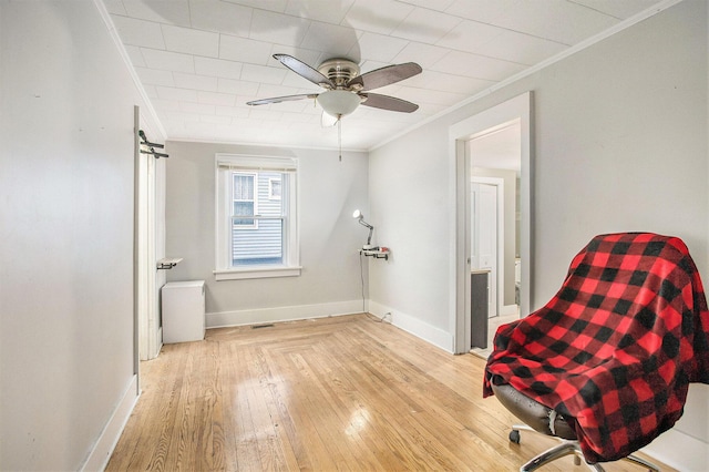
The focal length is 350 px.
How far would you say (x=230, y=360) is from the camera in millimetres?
3271

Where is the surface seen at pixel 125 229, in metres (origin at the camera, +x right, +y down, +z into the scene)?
(-1.50, -0.04, 2.30)

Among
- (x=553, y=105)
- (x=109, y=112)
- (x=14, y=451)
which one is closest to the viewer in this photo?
(x=14, y=451)

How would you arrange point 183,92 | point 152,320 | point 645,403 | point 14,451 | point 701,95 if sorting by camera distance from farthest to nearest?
1. point 152,320
2. point 183,92
3. point 701,95
4. point 645,403
5. point 14,451

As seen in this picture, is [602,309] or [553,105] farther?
[553,105]

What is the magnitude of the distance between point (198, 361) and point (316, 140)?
2805 millimetres

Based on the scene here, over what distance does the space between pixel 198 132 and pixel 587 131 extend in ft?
12.3

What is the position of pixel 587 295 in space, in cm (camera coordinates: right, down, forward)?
(120, 31, 180)

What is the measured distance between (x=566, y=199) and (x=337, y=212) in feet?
10.3

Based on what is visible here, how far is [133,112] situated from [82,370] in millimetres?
1825

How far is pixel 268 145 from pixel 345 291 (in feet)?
7.40

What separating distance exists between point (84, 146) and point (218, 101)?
163 centimetres

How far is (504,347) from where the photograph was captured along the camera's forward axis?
185cm

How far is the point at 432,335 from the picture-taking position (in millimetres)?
3670

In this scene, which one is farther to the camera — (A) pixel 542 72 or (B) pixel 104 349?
(A) pixel 542 72

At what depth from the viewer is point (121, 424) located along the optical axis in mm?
2117

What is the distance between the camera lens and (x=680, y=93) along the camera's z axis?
1.72m

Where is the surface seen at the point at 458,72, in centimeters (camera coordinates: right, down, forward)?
(74, -117, 251)

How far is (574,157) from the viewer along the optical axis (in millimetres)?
2217

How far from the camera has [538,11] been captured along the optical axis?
5.90ft

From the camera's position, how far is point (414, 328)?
13.1 feet

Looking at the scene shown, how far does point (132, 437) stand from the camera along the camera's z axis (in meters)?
2.07

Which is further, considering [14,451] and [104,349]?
[104,349]
